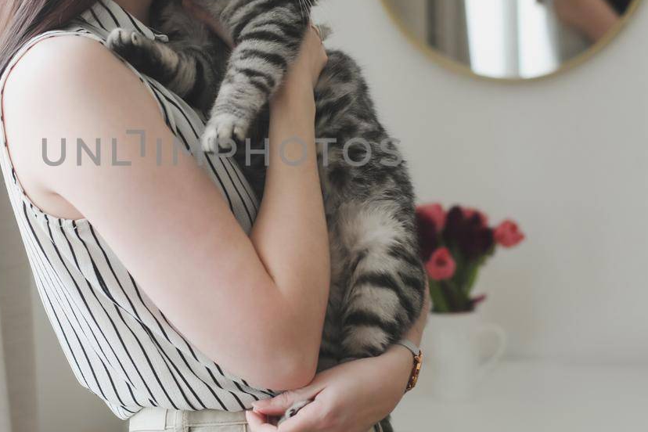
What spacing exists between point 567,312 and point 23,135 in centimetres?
193

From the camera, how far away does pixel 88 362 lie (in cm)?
104

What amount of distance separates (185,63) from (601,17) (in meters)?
1.55

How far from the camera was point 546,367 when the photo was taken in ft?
8.31

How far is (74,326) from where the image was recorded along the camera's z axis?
101 centimetres

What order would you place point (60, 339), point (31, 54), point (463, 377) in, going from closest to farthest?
1. point (31, 54)
2. point (60, 339)
3. point (463, 377)

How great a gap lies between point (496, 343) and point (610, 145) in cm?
57

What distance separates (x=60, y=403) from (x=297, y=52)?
160 centimetres

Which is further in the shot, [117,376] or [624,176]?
[624,176]

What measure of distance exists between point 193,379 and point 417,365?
0.98 feet

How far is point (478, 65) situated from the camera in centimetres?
249

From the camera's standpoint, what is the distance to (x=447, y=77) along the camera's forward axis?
254cm

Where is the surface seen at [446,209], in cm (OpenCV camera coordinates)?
(31, -2, 254)

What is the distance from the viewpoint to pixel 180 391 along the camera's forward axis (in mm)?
989

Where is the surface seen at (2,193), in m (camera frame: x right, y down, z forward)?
(-0.58, -0.04, 1.71)

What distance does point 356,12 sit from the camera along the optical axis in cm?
255

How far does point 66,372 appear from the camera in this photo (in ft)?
8.09

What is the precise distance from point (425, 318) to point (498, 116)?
1.38m

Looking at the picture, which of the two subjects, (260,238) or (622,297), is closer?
(260,238)

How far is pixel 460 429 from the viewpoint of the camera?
2045mm

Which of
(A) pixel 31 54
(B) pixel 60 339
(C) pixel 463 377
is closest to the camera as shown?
(A) pixel 31 54

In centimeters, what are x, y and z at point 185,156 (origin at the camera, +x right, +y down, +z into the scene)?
(-13, -6, 91)

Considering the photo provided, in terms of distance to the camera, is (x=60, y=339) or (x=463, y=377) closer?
(x=60, y=339)
